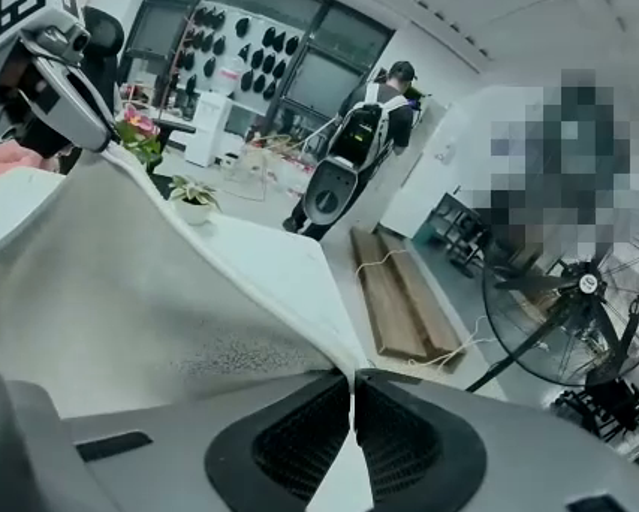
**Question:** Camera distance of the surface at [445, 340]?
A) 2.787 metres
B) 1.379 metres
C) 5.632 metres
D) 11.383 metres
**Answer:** B)

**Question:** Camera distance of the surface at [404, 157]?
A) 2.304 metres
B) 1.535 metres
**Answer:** A)

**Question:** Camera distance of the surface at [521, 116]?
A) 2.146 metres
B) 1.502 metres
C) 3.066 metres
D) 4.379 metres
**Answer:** A)

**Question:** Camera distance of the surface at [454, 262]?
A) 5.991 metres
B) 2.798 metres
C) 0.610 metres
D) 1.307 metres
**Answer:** B)

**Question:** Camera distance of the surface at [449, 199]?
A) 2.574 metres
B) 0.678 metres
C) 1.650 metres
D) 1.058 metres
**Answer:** A)

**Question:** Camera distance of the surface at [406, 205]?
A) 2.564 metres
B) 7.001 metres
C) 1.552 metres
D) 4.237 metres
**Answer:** A)

